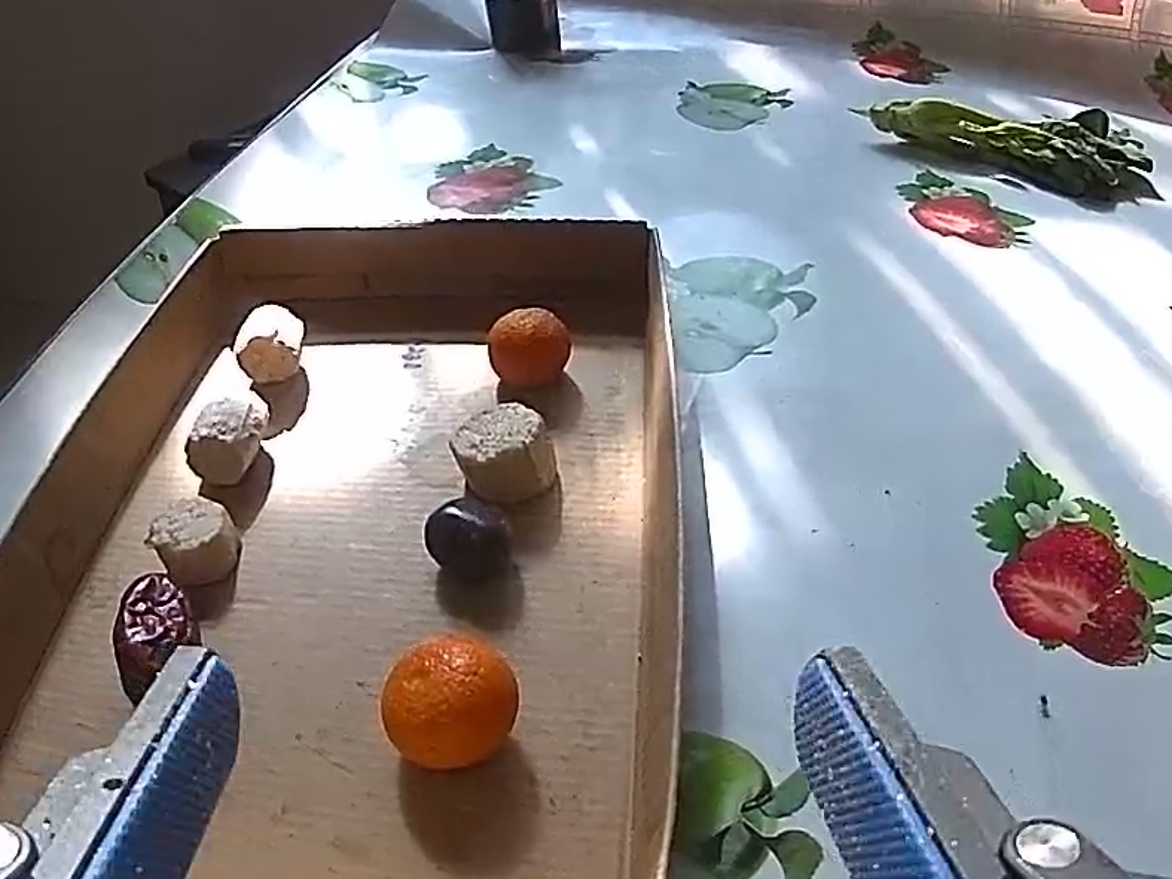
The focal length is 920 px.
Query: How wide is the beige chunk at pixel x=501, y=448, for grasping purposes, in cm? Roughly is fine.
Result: around 3 cm
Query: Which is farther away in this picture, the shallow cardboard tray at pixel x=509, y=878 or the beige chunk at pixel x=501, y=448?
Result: the beige chunk
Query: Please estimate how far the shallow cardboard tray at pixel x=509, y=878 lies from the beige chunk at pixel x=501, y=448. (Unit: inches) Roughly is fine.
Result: around 5 in
